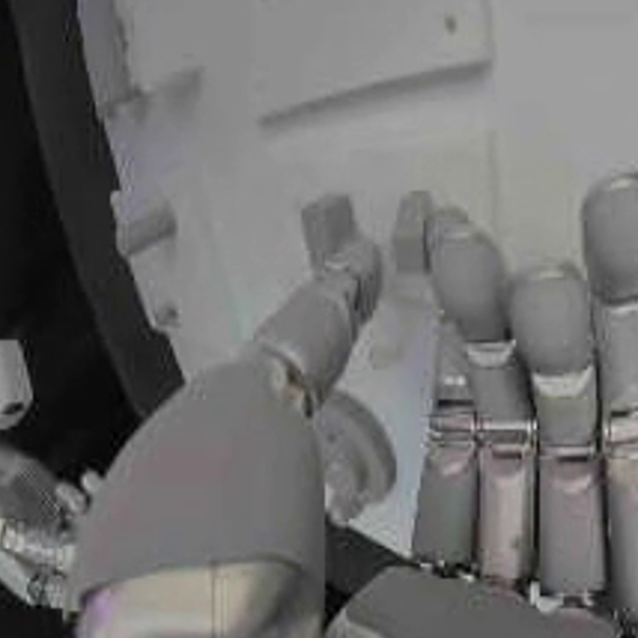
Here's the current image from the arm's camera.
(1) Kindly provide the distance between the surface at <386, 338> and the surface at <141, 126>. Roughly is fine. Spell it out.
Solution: twenty-one centimetres
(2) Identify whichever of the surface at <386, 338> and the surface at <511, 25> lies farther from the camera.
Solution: the surface at <386, 338>
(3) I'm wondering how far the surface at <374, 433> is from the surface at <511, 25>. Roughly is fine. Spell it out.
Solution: sixteen centimetres
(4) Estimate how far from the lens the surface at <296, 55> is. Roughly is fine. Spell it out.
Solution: fifteen centimetres
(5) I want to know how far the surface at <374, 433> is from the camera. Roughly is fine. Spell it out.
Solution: twenty centimetres
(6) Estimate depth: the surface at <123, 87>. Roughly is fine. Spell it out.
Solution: twenty-three centimetres
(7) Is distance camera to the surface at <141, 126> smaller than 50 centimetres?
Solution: yes
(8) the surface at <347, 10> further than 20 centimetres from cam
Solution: no
